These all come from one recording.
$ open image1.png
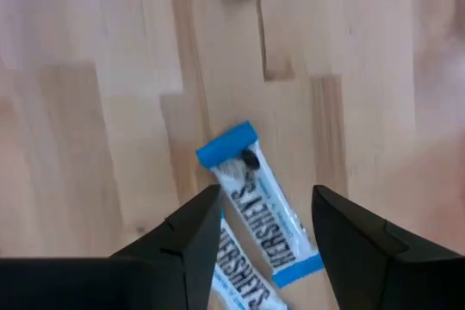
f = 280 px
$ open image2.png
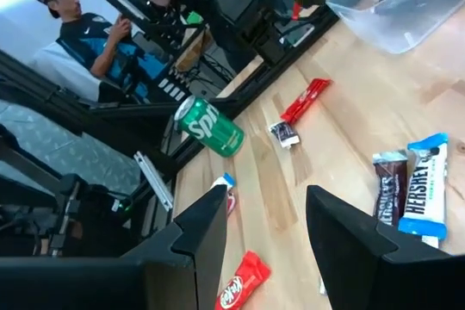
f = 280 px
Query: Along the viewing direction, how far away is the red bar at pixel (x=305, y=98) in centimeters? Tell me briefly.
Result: The red bar at pixel (x=305, y=98) sits about 43.3 cm away.
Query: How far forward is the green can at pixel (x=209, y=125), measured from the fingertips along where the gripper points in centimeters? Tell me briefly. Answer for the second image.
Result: That'd be 36.9 cm.
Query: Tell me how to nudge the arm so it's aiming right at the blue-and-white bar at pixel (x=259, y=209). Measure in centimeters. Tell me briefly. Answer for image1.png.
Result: 0.4 cm to the left and 2.6 cm down, then it's aligned.
